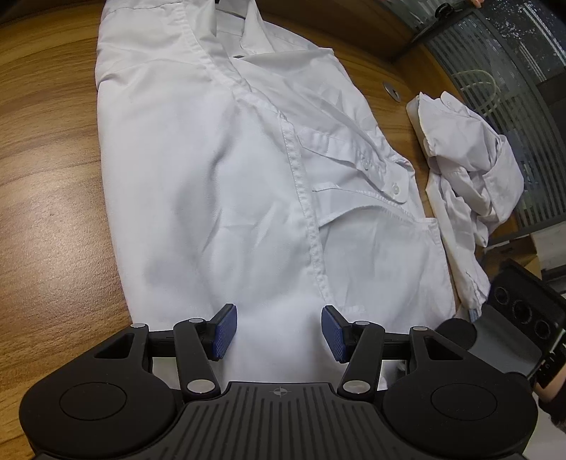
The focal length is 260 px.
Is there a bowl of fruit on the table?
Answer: No, there is no bowl of fruit on the table.
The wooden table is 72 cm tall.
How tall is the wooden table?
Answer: 72 cm
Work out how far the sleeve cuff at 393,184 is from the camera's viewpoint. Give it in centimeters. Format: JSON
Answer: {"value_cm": 31.4}
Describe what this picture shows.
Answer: A black gripper is held over white clothing on a wooden table, with another crumpled white cloth and a second gripper device off to the right.
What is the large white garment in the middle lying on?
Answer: The white garment is lying on a brown wooden surface.
